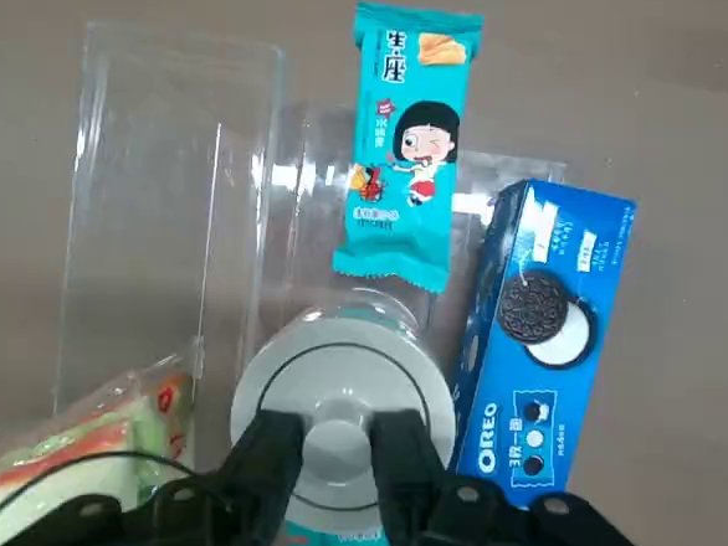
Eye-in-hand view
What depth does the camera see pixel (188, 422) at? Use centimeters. 18.6 centimeters.
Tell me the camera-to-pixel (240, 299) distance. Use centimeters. 33.5 centimeters.
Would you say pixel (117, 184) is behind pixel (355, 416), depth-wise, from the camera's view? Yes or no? Yes.
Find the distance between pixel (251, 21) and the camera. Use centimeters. 32.7 centimeters.
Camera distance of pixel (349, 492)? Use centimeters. 16.1 centimeters.
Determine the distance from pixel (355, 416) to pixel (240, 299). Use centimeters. 20.7 centimeters.
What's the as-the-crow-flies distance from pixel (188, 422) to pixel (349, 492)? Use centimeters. 7.0 centimeters.
